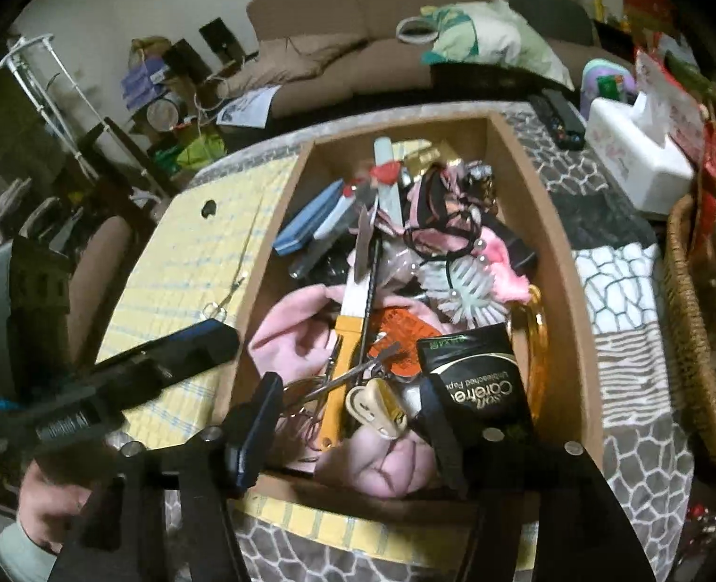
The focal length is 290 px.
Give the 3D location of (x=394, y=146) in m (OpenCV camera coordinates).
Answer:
(0.043, -0.169, 0.308)

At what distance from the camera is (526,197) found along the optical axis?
0.651 ft

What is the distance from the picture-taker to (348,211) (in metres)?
0.266

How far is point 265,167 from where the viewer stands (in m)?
0.505

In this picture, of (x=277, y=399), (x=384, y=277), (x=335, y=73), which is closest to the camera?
(x=277, y=399)

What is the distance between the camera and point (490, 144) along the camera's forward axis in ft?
0.904

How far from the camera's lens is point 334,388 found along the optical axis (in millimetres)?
181

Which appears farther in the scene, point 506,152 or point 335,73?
point 335,73

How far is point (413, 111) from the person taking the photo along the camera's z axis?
47.7cm

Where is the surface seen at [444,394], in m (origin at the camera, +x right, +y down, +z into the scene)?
(0.031, 0.037, 0.097)

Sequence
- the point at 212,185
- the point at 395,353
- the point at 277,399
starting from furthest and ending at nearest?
the point at 212,185, the point at 395,353, the point at 277,399

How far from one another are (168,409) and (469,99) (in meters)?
1.113

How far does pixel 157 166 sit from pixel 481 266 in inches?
66.28

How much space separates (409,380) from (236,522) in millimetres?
232

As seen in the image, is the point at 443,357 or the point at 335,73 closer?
the point at 443,357

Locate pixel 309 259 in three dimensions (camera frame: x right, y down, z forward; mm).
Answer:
(-38, -25, 224)

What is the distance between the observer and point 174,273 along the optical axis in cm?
42.9

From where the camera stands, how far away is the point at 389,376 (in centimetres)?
16.5

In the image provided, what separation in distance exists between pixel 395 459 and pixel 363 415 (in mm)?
32

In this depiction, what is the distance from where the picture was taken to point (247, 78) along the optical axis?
0.905m

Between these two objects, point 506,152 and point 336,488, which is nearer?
point 336,488

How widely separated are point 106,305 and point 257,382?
95.2 centimetres

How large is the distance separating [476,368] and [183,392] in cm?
32.8
